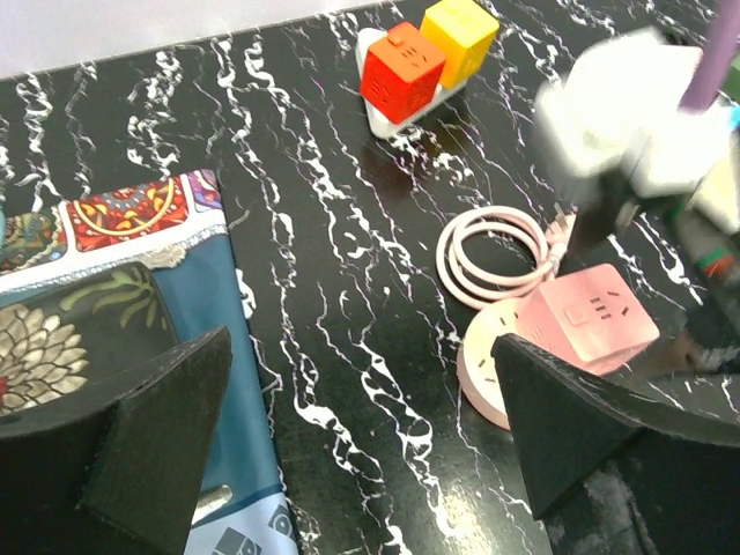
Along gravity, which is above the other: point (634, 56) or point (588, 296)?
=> Point (634, 56).
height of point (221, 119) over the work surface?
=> 0.0 cm.
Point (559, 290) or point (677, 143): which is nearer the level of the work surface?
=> Point (559, 290).
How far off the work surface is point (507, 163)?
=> 0.0 cm.
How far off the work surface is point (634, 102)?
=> 25.6 cm.
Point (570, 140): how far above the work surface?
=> 24.7 cm.
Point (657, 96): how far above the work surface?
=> 25.8 cm.
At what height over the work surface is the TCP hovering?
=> 20.9 cm.
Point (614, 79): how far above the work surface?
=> 25.7 cm.
